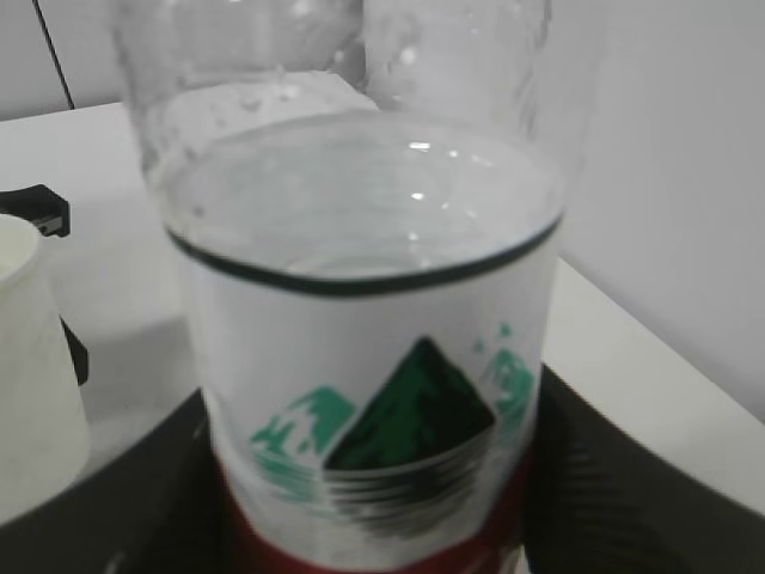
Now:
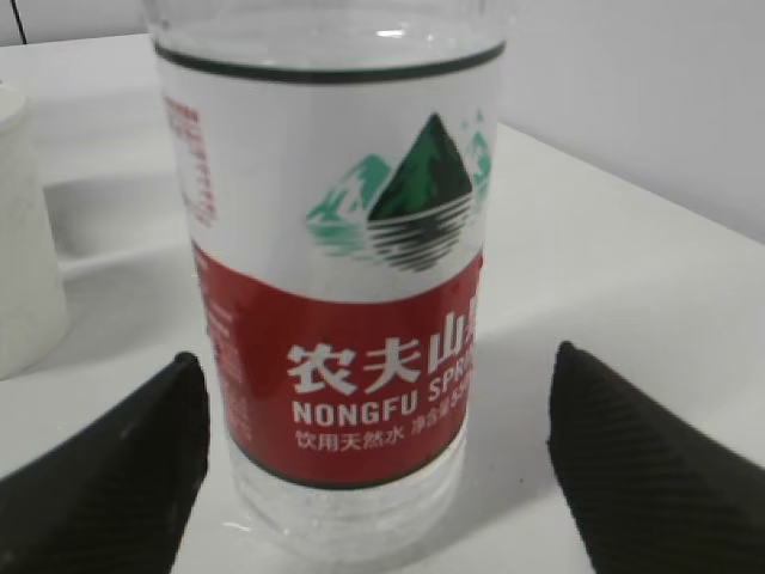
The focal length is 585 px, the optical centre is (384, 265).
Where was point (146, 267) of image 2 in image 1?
hidden
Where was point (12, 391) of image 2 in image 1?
out of view
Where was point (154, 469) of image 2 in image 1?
on the gripper
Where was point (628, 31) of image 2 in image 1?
[706, 202]
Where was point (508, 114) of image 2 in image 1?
[568, 238]
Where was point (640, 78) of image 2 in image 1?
[718, 254]
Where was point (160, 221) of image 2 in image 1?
hidden
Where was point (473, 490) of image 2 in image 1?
out of view
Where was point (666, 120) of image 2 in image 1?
[747, 308]
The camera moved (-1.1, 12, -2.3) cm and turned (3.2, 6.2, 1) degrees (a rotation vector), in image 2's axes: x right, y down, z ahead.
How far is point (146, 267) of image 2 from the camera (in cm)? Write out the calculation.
Match in image 1: hidden, so can't triangulate
Estimated depth: about 27.0 cm
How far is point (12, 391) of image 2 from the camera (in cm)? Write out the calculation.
Match in image 1: out of view, so can't triangulate
Estimated depth: about 20.0 cm
